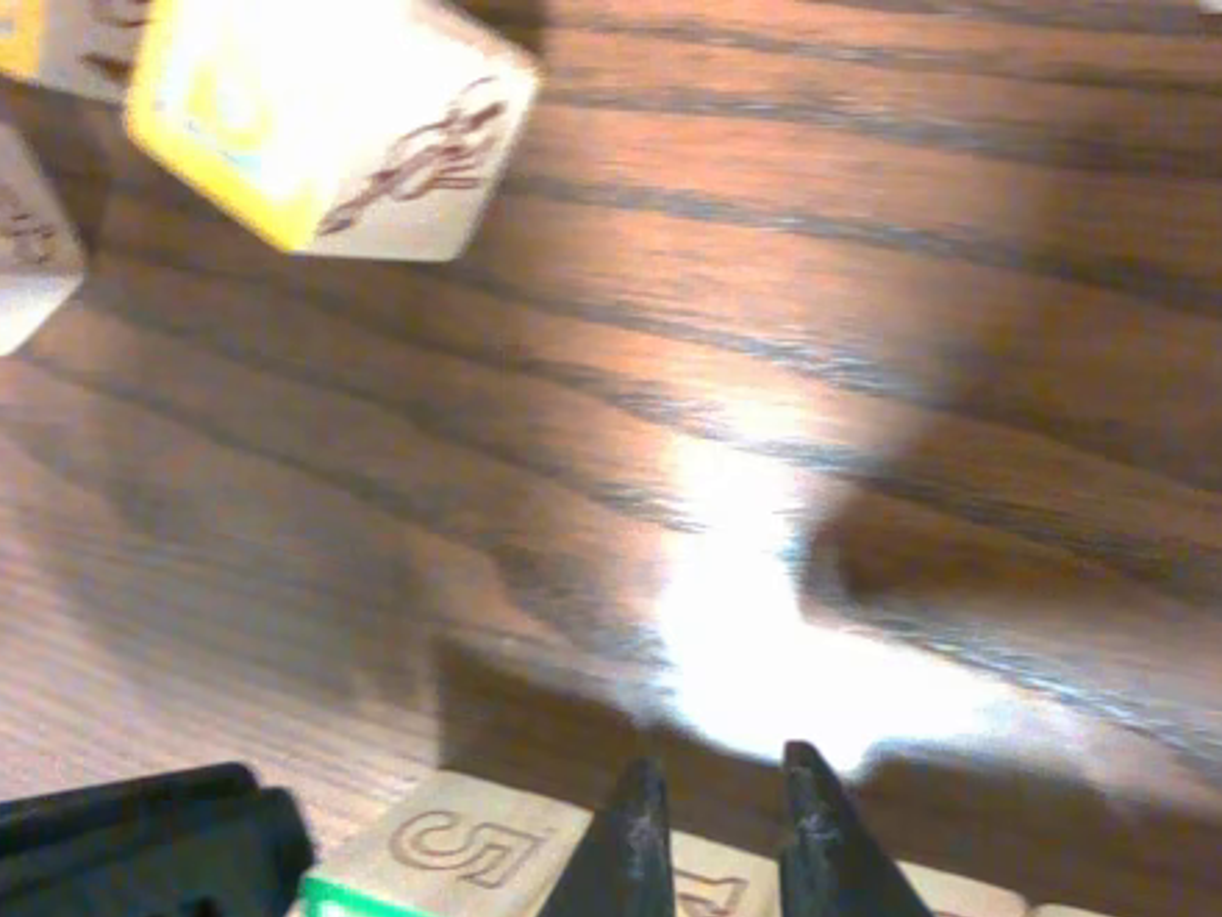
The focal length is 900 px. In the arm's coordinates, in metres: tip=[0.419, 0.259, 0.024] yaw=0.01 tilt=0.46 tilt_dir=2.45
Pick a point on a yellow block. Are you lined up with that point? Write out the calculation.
Yellow block: at (12, 40)
Going straight down, the gripper lands at: (776, 722)
Gap right in the picture ≈ -0.088 m
Gap up in the picture ≈ 0.087 m
Picture right, in the arm's axes = (cos(yaw), sin(yaw)) = (cos(0.01), sin(0.01)) = (1.000, 0.010)
Picture up, in the arm's axes = (-sin(yaw), cos(yaw)) = (-0.010, 1.000)
Move = gap right × picture right + gap up × picture up = -0.088 × (1.000, 0.010) + 0.087 × (-0.010, 1.000) = (-0.089, 0.086) m
New position = tip + move = (0.419, 0.259) + (-0.089, 0.086) = (0.330, 0.345) m
Length of the move = √((-0.089)² + 0.086²) = 0.124 m
Lined up (within 0.02 m)? 0.124 ≥ 0.02, so no
